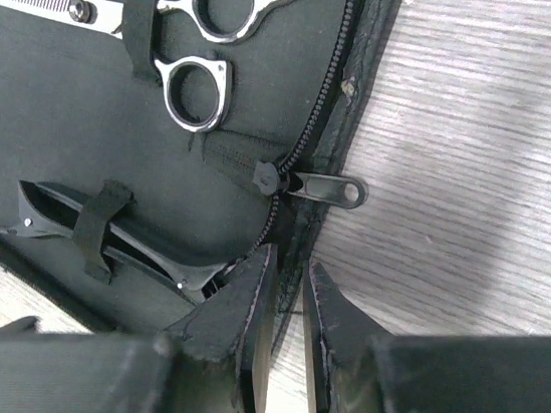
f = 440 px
Question: Quick check: fingertips to the zip case seen at (121, 202), along the approach axis, how far?
Answer: about 36 millimetres

Question: Estimate how far the zip case seen at (121, 202) sits to the left or right of the gripper tips.
Answer: left by 69 millimetres

